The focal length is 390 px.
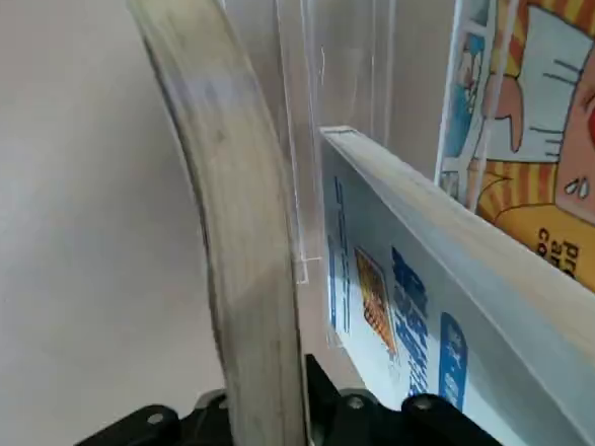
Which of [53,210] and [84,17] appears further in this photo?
[53,210]

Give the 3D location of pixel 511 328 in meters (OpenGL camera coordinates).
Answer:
(0.059, -0.029, -0.106)

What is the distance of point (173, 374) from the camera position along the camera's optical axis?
49.4cm

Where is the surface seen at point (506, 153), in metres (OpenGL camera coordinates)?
(0.075, 0.025, -0.138)

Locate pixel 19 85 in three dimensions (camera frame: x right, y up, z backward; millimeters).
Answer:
(-209, 103, -301)

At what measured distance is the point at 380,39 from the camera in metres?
0.303

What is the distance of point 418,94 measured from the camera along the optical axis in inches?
12.92

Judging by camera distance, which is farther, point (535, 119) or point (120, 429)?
point (535, 119)

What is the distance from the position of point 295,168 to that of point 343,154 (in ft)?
0.480

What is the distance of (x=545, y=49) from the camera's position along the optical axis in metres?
0.115

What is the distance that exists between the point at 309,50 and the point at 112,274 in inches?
11.37

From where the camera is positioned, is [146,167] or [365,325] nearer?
[365,325]

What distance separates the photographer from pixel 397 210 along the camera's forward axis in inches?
6.27

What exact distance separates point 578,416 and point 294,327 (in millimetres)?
67

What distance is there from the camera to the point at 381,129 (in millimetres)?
342

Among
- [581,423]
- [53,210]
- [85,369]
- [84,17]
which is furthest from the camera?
[85,369]

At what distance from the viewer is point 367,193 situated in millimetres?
187

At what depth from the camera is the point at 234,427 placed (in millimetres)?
89

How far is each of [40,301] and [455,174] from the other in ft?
1.407

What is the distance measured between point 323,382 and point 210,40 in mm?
102

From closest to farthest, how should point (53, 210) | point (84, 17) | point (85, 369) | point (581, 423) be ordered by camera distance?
point (581, 423)
point (84, 17)
point (53, 210)
point (85, 369)

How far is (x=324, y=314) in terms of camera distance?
0.457m

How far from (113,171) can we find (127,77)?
0.083m
